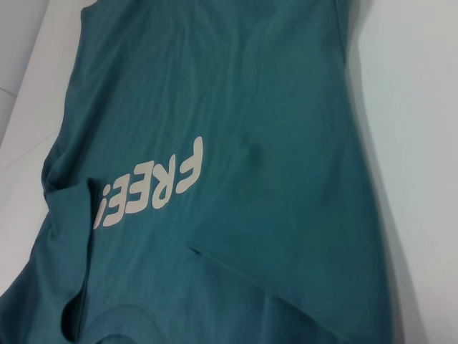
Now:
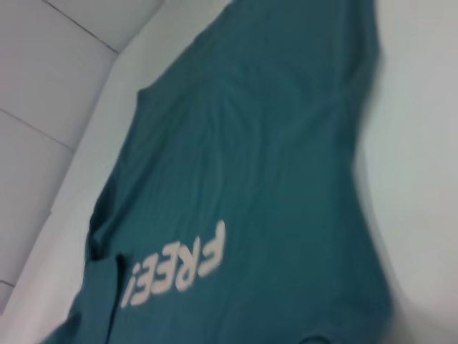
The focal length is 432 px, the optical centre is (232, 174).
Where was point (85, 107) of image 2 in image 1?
[21, 39]
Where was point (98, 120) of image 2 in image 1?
[38, 58]
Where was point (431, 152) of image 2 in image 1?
out of view
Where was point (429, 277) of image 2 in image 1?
out of view
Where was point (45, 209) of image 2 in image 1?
out of view
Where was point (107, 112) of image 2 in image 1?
[48, 51]
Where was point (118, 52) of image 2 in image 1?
out of view
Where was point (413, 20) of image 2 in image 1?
out of view
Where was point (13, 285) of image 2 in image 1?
out of view
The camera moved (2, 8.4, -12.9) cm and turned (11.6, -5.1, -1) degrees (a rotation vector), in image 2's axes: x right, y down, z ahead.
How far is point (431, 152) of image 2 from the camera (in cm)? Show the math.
In image 1: out of view, so can't triangulate
Estimated depth ≈ 28.3 cm
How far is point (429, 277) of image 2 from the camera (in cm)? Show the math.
In image 1: out of view, so can't triangulate
Estimated depth ≈ 24.5 cm
